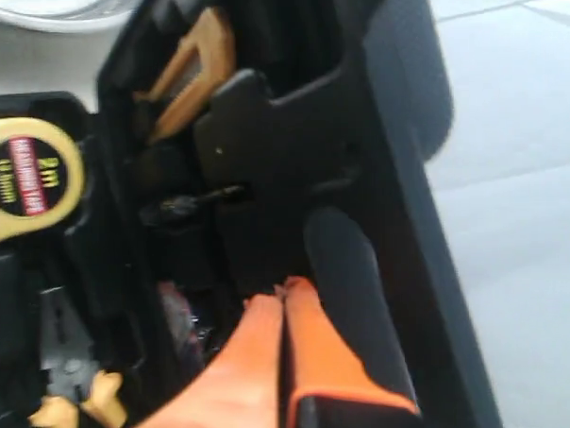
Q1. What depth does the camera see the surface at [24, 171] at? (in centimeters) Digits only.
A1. 21.5

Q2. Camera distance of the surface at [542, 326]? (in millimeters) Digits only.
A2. 427

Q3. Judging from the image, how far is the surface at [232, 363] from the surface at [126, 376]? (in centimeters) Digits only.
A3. 20.1

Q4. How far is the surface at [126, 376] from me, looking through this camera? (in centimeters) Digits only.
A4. 25.7

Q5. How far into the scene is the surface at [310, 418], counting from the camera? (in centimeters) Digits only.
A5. 6.6

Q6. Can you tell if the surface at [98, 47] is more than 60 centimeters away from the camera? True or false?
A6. false

